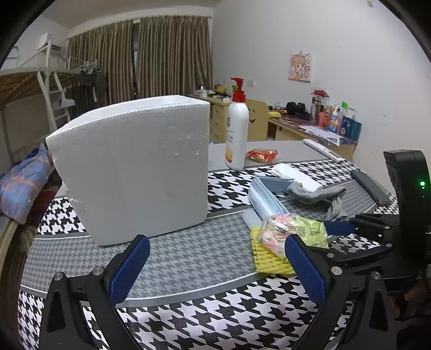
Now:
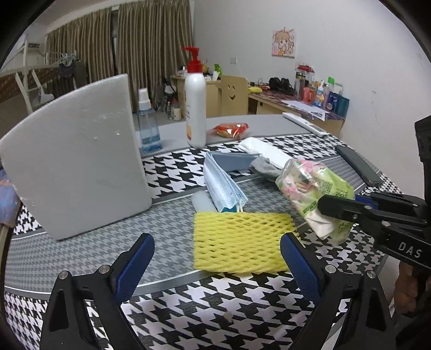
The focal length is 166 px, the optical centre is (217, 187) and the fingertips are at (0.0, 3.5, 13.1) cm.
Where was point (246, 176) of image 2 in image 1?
[281, 197]
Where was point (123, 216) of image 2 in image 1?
[179, 227]
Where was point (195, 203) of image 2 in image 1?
[245, 219]
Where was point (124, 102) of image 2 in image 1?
[207, 126]
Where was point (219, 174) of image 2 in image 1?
[266, 195]
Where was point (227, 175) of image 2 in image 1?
[274, 196]
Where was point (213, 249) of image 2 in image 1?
[269, 256]
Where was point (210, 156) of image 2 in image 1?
[258, 179]
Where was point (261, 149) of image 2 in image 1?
[292, 174]
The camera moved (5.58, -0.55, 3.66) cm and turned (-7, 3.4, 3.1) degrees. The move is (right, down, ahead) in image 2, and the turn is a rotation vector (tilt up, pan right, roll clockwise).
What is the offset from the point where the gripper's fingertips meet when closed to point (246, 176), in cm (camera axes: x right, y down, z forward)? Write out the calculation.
In image 1: (281, 197)
Lens distortion: too large to triangulate
Estimated depth ≈ 25.7 cm
Right of the camera = (x − centre x) × depth / focal length = (246 − 217) × 25.7 / 166 = 4.5 cm
Down from the camera = (y − centre y) × depth / focal length = (176 − 187) × 25.7 / 166 = -1.7 cm
Offset = (right, down, depth) − fingertips = (4.5, -1.7, 25.7) − (0.0, 3.5, 13.1) = (4.5, -5.2, 12.6) cm
Between the fingers? no
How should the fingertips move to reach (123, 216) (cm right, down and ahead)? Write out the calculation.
In image 1: (179, 227)
Lens distortion: too large to triangulate
Estimated depth ≈ 18.1 cm
Right of the camera ≈ -11.6 cm
Down from the camera ≈ 3.6 cm
Offset = (right, down, depth) − fingertips = (-11.6, 3.6, 18.1) − (0.0, 3.5, 13.1) = (-11.6, 0.1, 5.0) cm
Between the fingers? no
